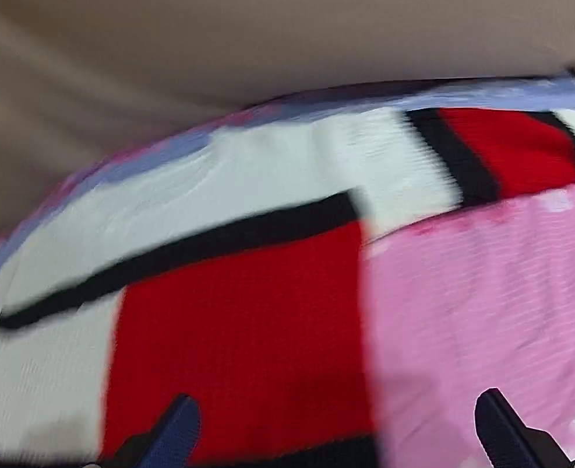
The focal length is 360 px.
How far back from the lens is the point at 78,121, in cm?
Depth: 49.9 centimetres.
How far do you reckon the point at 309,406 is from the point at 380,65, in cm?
The distance is about 42.2 centimetres.
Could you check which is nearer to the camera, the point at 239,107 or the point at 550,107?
The point at 550,107 is closest.
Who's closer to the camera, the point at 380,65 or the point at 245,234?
Looks like the point at 245,234.
